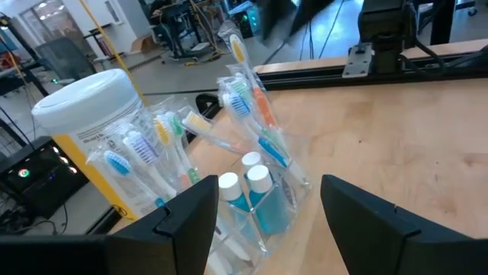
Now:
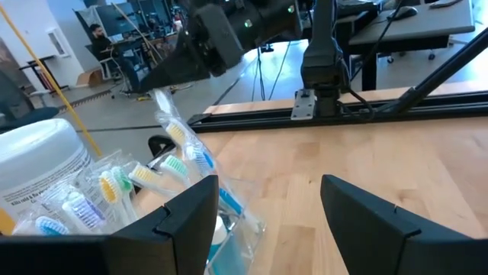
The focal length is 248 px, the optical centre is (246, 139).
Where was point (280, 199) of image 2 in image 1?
[326, 157]
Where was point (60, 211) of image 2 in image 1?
[122, 145]
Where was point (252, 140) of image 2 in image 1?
[299, 99]
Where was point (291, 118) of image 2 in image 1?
[343, 75]
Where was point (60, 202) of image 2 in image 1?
[121, 136]
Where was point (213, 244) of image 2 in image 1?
[259, 192]
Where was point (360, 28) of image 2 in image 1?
out of view
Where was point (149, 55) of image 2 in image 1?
[195, 19]
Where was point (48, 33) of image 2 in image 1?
[105, 2]
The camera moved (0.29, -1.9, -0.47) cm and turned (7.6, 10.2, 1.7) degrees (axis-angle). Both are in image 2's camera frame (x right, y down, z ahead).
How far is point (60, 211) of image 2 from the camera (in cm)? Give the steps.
In image 1: (122, 145)
Lens distortion: small
Without the rotation = (122, 145) rotated by (-7.6, -10.2, -1.7) degrees = (59, 186)
Parallax in y = 186 − 211 = -25 px
Pixels from centre = 186 − 139 = 47 px
Depth = (focal length × move down − pixels from centre × move ahead) / parallax = (248 × (-1.9) − 47 × (-0.47)) / (-25) = (-471.2 − (-22.09)) / (-25) = -449.11 / (-25) = 18.0 cm
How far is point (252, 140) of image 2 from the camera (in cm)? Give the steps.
In image 1: (299, 99)
Lens distortion: small
Without the rotation = (299, 99) rotated by (-7.6, -10.2, -1.7) degrees = (253, 132)
Parallax in y = 132 − 140 = -8 px, too small to triangulate
Estimated depth ≈ 57.3 cm
